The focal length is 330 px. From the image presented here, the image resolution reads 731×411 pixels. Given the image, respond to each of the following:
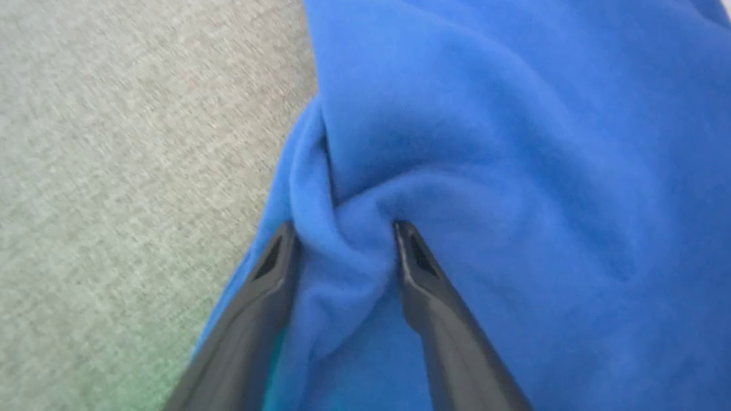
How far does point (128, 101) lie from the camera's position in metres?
0.114

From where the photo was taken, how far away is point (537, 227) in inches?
4.29

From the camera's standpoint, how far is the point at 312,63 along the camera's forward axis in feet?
0.404

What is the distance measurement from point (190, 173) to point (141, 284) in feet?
0.120

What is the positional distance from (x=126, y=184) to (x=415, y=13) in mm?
112

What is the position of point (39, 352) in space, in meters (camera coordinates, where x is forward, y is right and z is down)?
(0.089, -0.091, 0.041)

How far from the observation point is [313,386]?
9.4 centimetres

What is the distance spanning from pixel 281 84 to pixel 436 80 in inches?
2.22

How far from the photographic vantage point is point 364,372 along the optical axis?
9.5cm

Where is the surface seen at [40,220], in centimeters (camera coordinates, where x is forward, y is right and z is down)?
(9.9, -10.2, 0.5)

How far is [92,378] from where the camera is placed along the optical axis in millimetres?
89

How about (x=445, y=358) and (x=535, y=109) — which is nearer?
(x=445, y=358)

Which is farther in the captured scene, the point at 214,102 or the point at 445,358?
the point at 214,102

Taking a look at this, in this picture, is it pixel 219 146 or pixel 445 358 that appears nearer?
pixel 445 358

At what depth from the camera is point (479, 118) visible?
10.7 cm

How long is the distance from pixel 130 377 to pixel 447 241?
9.8 centimetres

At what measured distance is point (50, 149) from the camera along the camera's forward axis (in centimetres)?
10.6

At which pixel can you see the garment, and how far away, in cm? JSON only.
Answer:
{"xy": [535, 151], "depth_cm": 11.1}
